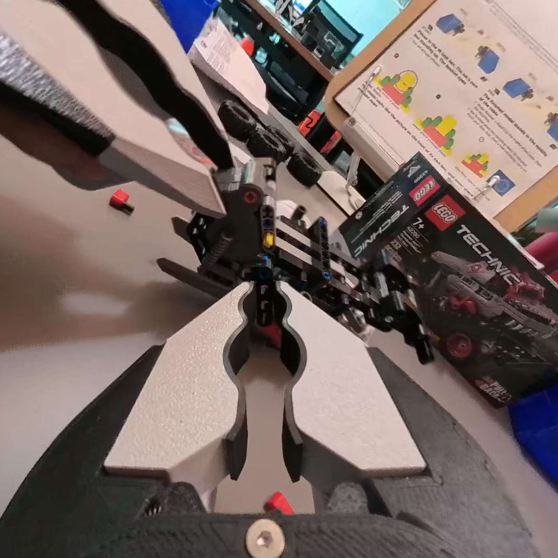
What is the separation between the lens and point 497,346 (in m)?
0.401

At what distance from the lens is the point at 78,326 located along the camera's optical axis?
6.27 inches

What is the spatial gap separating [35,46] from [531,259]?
46.2 cm

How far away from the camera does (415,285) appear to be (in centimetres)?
41.8

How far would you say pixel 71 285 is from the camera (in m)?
0.173

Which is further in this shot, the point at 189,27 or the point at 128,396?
the point at 189,27

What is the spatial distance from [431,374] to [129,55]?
0.390 metres

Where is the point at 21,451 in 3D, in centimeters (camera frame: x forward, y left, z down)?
(11.3, 9.7, 6.6)

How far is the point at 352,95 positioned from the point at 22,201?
0.472 metres

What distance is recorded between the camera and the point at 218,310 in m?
0.108

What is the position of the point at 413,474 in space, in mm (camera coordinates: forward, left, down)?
(60, -26, 38)

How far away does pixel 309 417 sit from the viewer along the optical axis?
71 mm

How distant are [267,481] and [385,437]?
0.417 ft

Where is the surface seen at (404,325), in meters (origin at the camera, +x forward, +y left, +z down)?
(0.207, -0.079, 0.031)

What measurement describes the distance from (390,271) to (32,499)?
0.681 feet

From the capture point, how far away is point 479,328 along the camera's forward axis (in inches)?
15.91

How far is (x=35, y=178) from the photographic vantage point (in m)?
0.208

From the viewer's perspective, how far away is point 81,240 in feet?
0.648

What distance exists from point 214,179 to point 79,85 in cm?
5.9
